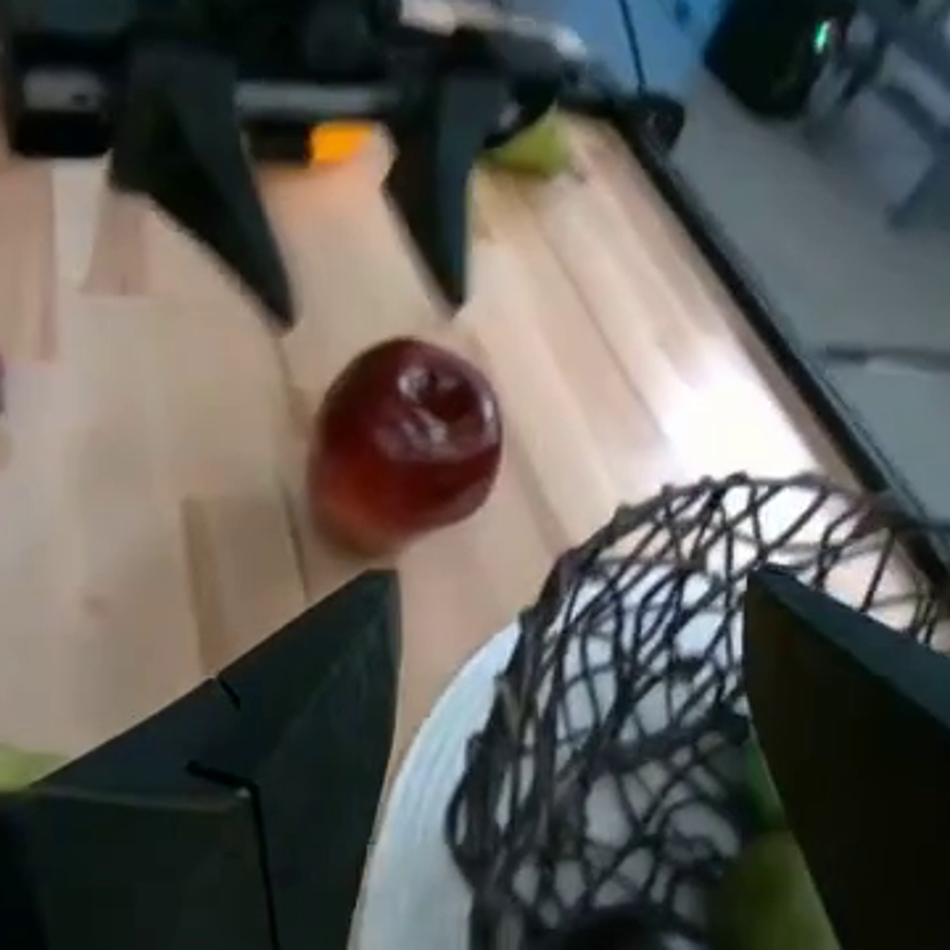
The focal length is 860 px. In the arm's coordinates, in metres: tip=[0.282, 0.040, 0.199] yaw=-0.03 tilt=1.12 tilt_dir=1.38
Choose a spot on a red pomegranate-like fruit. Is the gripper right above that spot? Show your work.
Red pomegranate-like fruit: pixel (405, 452)
Going straight down, the gripper lands: below the image
Error right in the image: about -0.004 m
Error up in the image: about 0.159 m
Image right, in the arm's axes = (cos(yaw), sin(yaw)) = (cos(-0.03), sin(-0.03)) = (1.000, -0.030)
Image up, in the arm's axes = (-sin(yaw), cos(yaw)) = (0.030, 1.000)
Move = error right * image right + error up * image up = -0.004 * (1.000, -0.030) + 0.159 * (0.030, 1.000) = (0.001, 0.159) m
Target = tip + move = (0.282, 0.040) + (0.001, 0.159) = (0.283, 0.199) m
Length of the move = sqrt(0.001^2 + 0.159^2) = 0.159 m
Lined up (within 0.02 m)? 0.159 >= 0.02, so no
